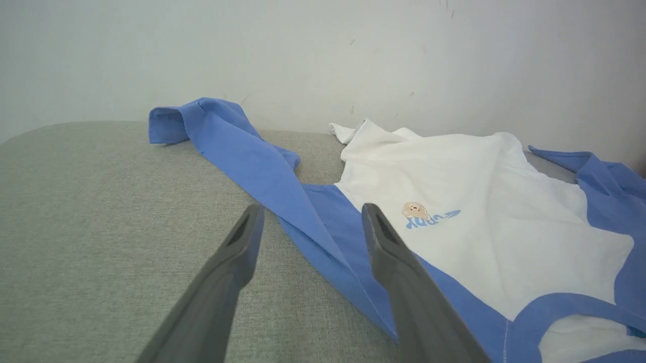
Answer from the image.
Query: Give me the range from the camera to the spot at (223, 269).
1: 3.7 centimetres
2: 7.2 centimetres
3: 1.9 centimetres
Result: 2
Query: Now find how far the spot at (530, 134) is from the spot at (378, 311).
1: 75.8 centimetres
2: 44.6 centimetres
Result: 1
Query: How long would a straight line from the spot at (472, 126) to the spot at (565, 276) be?
1: 92.6 centimetres
2: 172.1 centimetres
3: 49.9 centimetres
4: 319.8 centimetres
Result: 3
Query: Distance between the spot at (327, 197) and the spot at (315, 290) please
1: 9.5 centimetres
2: 16.1 centimetres
Result: 1
Query: Guess how far the spot at (327, 197) is from the lens.
1: 11.6 centimetres
2: 8.0 centimetres
3: 17.0 centimetres
4: 24.8 centimetres
Result: 4
Query: Where along the depth axis is the spot at (530, 134), counting from the camera?
1: 144.3 centimetres
2: 65.7 centimetres
Result: 2
Query: Is the spot at (472, 126) farther from the camera than the spot at (378, 311)?
1: Yes
2: No
Result: 1
Query: Pick the nearer of the spot at (565, 276) and the spot at (315, 290).
1: the spot at (315, 290)
2: the spot at (565, 276)
Result: 1
